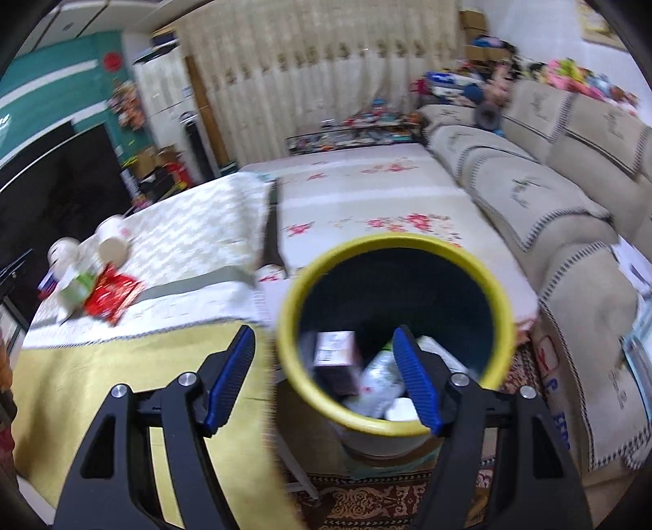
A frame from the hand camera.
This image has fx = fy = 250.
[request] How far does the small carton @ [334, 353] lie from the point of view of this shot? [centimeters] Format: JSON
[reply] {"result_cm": 28.8}
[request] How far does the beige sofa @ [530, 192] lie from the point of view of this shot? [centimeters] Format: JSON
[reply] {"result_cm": 69.2}
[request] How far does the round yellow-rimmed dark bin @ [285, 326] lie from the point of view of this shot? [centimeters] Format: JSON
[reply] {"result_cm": 23.4}
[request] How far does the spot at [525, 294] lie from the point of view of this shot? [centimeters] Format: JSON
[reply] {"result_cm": 68.9}
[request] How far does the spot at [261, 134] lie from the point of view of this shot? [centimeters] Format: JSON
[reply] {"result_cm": 249.4}
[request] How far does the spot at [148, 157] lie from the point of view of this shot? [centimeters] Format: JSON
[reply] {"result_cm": 164.3}
